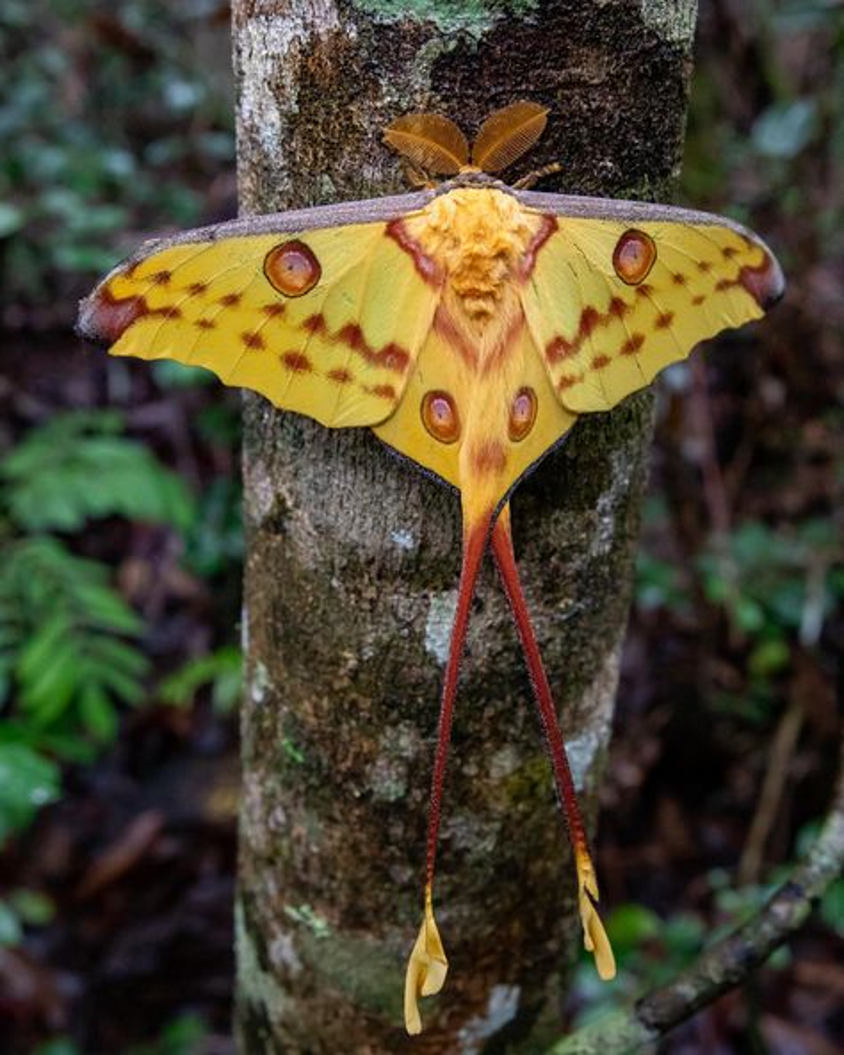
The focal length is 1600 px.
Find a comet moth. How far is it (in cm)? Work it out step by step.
Position in the image: (449, 351)
Endpoints: (385, 138), (613, 972)
Span in the image = sqrt((613 - 385)^2 + (972 - 138)^2) = 865 px
Actual span: about 22.8 cm
Depth = focal length * actual span / span in the image = 1600 * 22.8 / 865 = 42.2 cm
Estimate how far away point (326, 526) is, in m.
0.456
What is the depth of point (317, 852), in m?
0.509
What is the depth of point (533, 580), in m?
0.460
